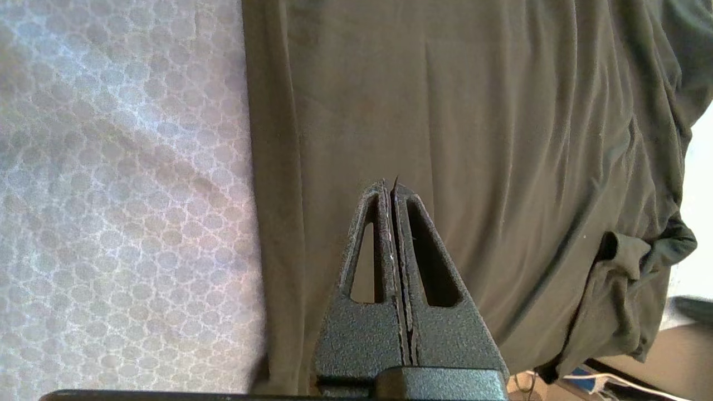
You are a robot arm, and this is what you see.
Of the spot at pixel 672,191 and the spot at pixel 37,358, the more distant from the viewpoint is the spot at pixel 672,191.
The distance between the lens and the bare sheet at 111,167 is 12.9 centimeters.
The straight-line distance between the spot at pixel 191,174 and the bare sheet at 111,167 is 2.7 centimeters.
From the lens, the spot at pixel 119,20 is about 12.1 centimeters away.
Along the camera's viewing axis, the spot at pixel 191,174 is 13.8 centimeters out.
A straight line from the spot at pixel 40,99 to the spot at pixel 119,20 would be 3.7 centimeters long.
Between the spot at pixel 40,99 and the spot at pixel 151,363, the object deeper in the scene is the spot at pixel 151,363.
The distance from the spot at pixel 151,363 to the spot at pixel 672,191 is 45.2 centimeters.
